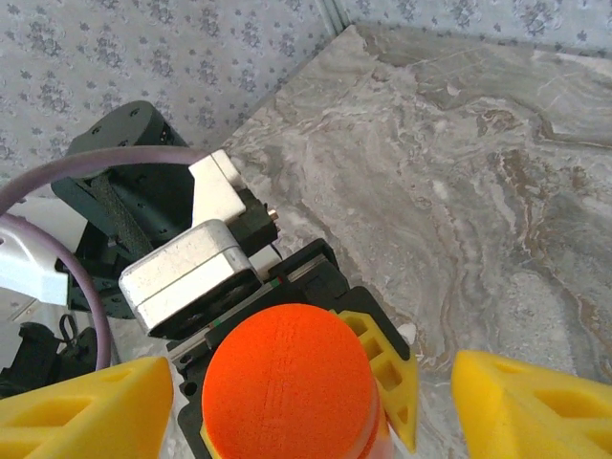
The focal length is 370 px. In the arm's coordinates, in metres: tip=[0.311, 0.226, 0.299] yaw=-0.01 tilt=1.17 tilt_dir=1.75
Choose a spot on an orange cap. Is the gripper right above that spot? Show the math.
Orange cap: at (285, 376)
Where the gripper would land: (325, 381)
Offset right in the image: about -0.011 m
Offset up in the image: about 0.003 m
Image right, in the arm's axes = (cos(yaw), sin(yaw)) = (cos(-0.01), sin(-0.01)) = (1.000, -0.010)
Image up, in the arm's axes = (-sin(yaw), cos(yaw)) = (0.010, 1.000)
Move = offset right * image right + offset up * image up = -0.011 * (1.000, -0.010) + 0.003 * (0.010, 1.000) = (-0.011, 0.003) m
Goal = tip + move = (0.311, 0.226) + (-0.011, 0.003) = (0.300, 0.229) m
Length of the move = sqrt((-0.011)^2 + 0.003^2) = 0.011 m
Lined up (within 0.02 m)? 0.011 < 0.02, so yes
